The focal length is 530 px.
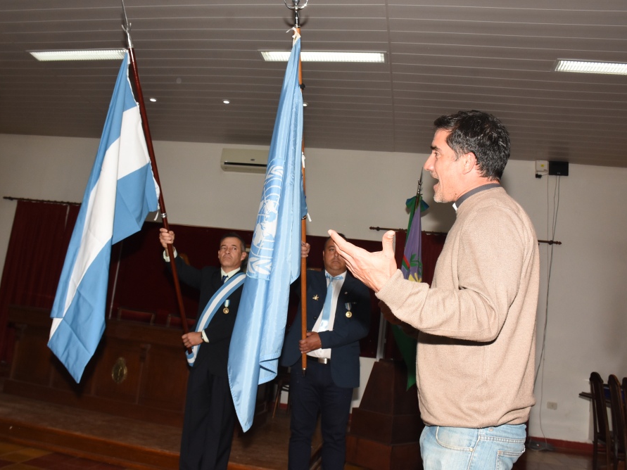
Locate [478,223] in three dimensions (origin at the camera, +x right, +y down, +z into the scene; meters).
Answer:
(0.41, -0.03, 1.34)

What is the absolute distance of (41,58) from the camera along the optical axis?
503cm

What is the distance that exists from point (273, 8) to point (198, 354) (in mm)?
2432

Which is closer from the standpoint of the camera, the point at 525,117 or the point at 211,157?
the point at 525,117

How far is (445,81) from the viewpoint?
455cm

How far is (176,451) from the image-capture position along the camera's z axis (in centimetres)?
378

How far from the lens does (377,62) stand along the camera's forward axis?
436cm

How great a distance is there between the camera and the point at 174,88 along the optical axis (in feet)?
17.5

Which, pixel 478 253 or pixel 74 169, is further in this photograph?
pixel 74 169

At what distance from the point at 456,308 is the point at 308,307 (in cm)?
242

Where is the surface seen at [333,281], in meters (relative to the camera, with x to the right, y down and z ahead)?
(0.14, 0.31, 3.61)

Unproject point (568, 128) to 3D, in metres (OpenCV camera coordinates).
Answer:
(2.54, -1.06, 5.32)

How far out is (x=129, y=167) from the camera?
10.1 feet

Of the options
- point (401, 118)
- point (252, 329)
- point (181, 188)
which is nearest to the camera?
point (252, 329)

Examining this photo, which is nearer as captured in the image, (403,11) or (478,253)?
(478,253)

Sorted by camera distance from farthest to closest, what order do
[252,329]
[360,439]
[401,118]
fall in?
[401,118]
[360,439]
[252,329]

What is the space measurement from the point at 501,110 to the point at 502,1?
5.72ft

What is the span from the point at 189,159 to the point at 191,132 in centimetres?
46

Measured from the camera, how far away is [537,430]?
5941mm

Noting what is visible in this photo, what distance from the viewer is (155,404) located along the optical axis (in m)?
4.56

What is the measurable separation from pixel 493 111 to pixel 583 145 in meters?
1.36

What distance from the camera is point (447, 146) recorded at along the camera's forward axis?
5.10 feet

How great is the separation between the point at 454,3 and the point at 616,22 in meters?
1.08
